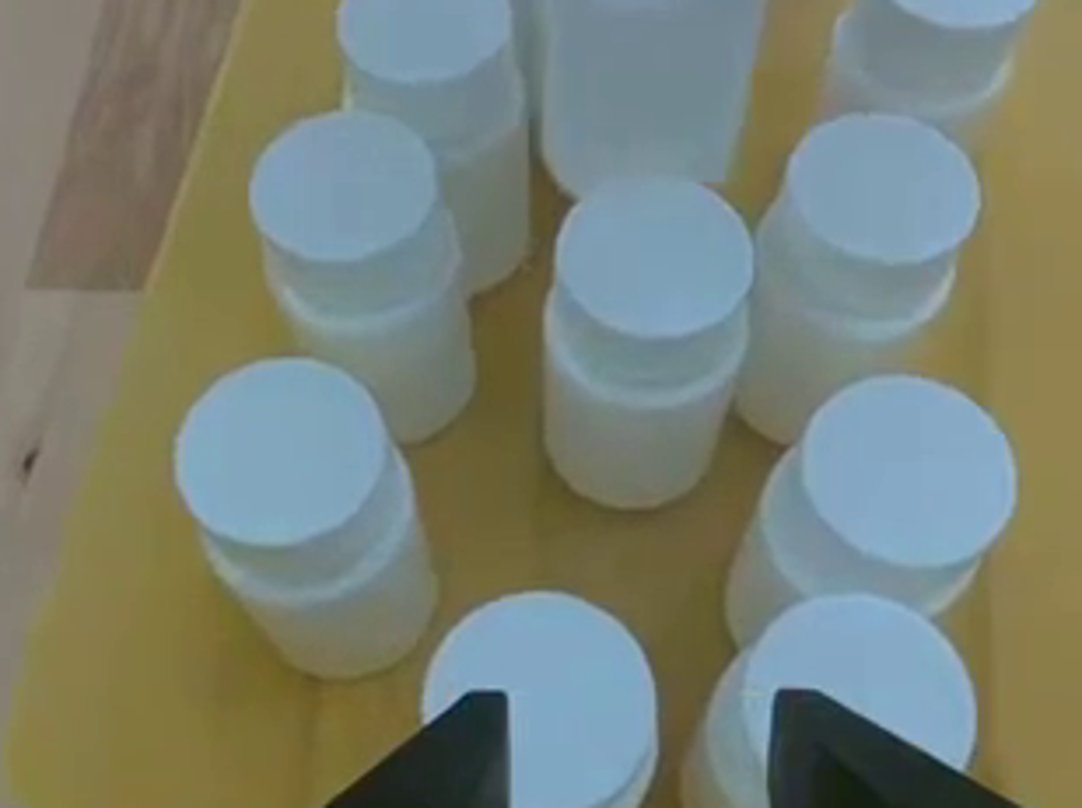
Q: Determine whether the white bottle @ (292, 473) is wider than 0.99 inches. Return a boolean.
A: True
Q: Guess how far the tray is from the lens. Answer in inches.
A: About 8.0 inches
Q: I'd like the distance from the camera to the white bottle @ (292, 473). Answer in inches.
A: About 7.4 inches
